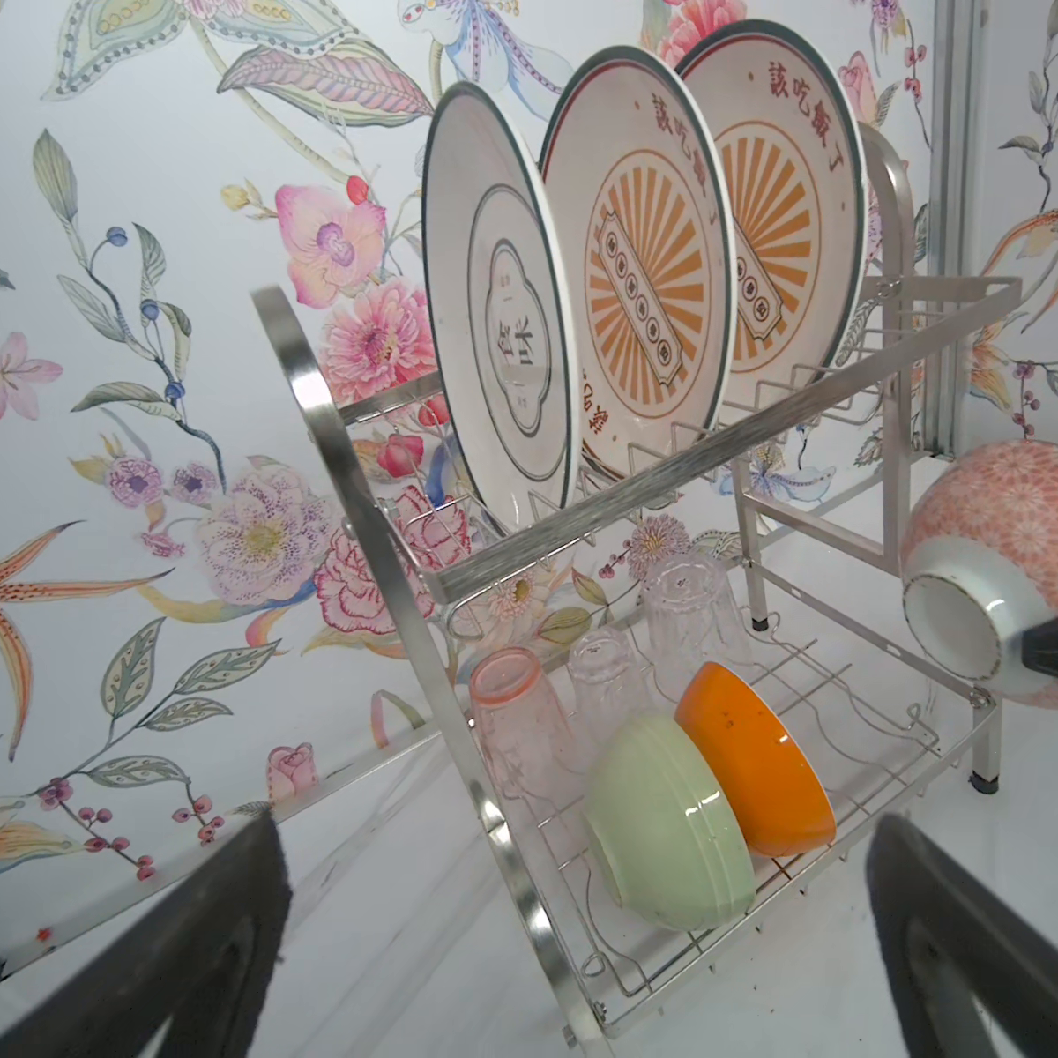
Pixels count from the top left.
Before the grasp: does the green bowl at [666, 839] fit within a 0.1 m grip aperture? (yes/no)

Yes

how far is it the orange bowl at [771, 784] to the green bowl at [666, 839]

0.065 m

Of the two, the orange bowl at [771, 784] and the pink-patterned bowl at [1036, 534], which is closest to the camera?

The pink-patterned bowl is closest.

